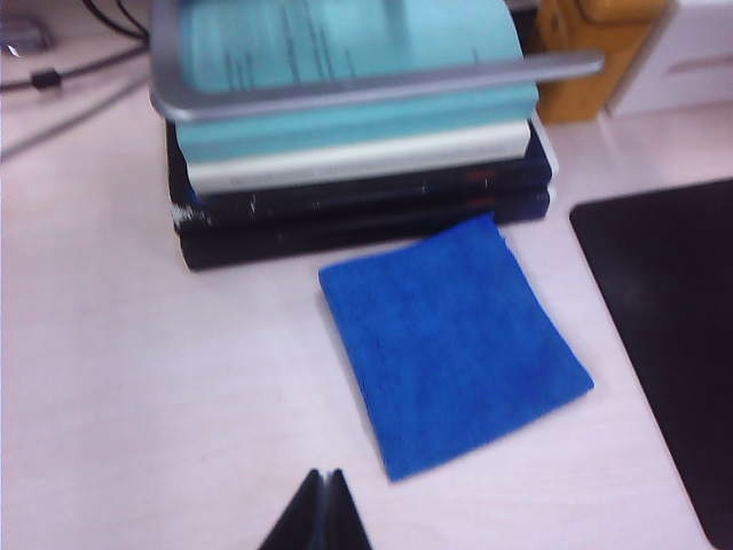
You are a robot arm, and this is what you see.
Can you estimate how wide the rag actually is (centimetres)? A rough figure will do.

15 cm.

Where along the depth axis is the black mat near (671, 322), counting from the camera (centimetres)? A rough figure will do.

40 cm.

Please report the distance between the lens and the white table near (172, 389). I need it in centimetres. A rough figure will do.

37 cm.

